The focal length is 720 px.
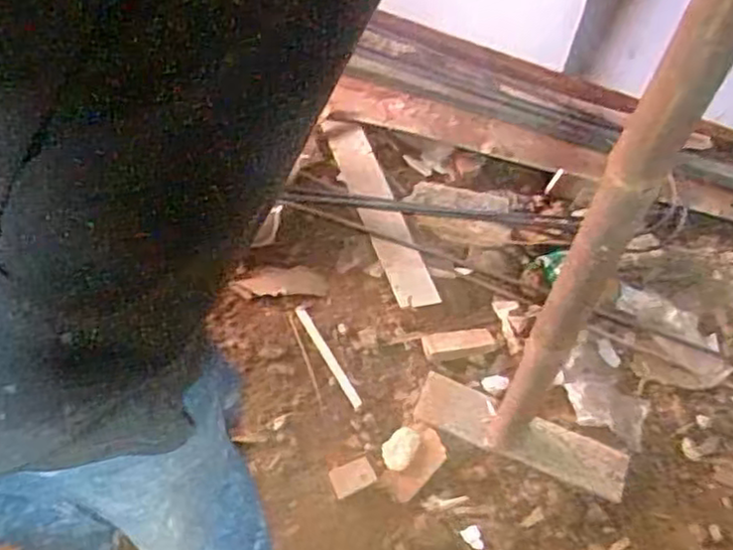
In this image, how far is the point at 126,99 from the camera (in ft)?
0.874

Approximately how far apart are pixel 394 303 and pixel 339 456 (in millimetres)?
340

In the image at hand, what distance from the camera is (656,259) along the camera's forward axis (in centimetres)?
171.0

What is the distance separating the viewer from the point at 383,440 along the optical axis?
130.8 cm

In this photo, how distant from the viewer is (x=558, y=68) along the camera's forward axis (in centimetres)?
170.5

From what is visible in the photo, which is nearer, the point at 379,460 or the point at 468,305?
the point at 379,460

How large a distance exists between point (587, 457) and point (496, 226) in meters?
0.545

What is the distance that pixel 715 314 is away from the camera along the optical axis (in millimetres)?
1663

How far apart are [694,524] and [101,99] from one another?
4.323 feet

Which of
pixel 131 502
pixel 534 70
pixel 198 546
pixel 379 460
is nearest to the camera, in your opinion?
pixel 131 502

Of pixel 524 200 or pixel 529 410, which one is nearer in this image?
pixel 529 410

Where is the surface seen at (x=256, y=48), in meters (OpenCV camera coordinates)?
(-0.038, -0.078, 0.248)

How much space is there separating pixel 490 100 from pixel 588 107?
24.2 centimetres

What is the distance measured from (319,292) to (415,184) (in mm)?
399

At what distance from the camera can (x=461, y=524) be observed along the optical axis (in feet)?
4.074

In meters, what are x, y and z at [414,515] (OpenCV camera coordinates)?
(0.082, 0.415, 1.247)

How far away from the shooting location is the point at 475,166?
167.5cm

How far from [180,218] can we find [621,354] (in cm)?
143.8

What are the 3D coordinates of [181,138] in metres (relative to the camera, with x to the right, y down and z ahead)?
(-0.069, -0.050, 0.264)

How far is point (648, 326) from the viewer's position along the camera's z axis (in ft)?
5.396

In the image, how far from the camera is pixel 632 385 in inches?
58.96

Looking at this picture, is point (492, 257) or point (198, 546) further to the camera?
point (492, 257)

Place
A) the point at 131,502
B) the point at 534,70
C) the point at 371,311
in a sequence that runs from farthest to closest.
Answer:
the point at 534,70
the point at 371,311
the point at 131,502
